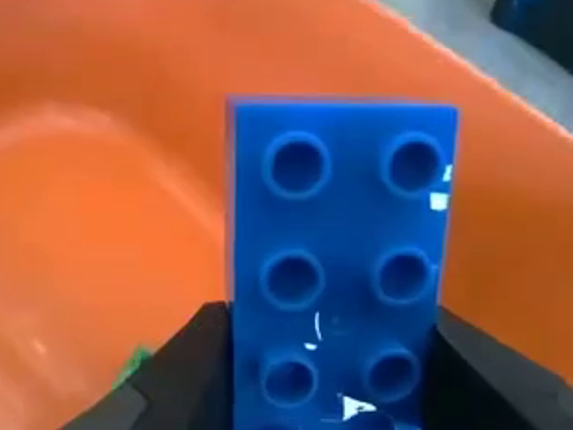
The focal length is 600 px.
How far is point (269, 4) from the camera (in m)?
0.214
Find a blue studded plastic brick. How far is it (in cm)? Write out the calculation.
Pixel: (343, 164)
Edges: (232, 298), (436, 298)
Size in pixels = 436 − 232 = 204 px
Actual size ≈ 3.2 cm
Distance = focal length × actual size / size in pixels = 600 × 3.2 / 204 = 9.4 cm
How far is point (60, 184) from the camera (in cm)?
26.1
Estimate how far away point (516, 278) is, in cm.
18.1
